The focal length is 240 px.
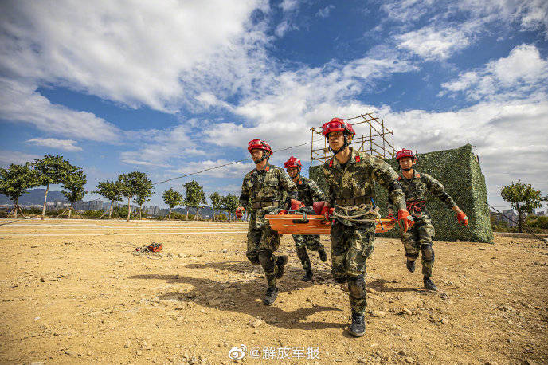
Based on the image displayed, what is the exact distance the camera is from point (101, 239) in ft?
32.7

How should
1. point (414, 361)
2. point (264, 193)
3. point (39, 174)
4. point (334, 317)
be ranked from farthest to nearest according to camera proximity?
point (39, 174), point (264, 193), point (334, 317), point (414, 361)

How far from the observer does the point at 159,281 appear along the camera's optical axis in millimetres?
4714

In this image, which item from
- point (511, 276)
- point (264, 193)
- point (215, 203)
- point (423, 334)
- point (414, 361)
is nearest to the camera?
point (414, 361)

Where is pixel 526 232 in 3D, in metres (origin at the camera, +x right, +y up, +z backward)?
(24.39, -4.84, -22.72)

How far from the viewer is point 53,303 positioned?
11.3ft

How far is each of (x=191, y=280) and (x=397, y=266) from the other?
529 centimetres

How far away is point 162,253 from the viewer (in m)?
7.46

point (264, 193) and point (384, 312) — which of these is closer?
point (384, 312)

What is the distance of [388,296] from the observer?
4.18m

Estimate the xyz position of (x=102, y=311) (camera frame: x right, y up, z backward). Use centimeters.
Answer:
(-236, -178, -324)

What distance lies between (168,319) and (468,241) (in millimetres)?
12938

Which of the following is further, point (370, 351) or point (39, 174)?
point (39, 174)

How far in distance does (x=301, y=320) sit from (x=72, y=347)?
2.65 metres

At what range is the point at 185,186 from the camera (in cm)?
4047

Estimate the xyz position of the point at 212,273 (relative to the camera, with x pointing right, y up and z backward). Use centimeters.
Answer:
(-144, -214, -550)

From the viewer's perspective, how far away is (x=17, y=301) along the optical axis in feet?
11.4

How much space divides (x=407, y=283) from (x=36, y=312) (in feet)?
20.7

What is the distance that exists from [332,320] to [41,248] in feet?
29.9

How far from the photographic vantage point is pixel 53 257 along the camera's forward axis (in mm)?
6125

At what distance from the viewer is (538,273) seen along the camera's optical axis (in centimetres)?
526

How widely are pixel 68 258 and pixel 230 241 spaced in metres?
6.32

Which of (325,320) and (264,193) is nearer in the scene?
(325,320)
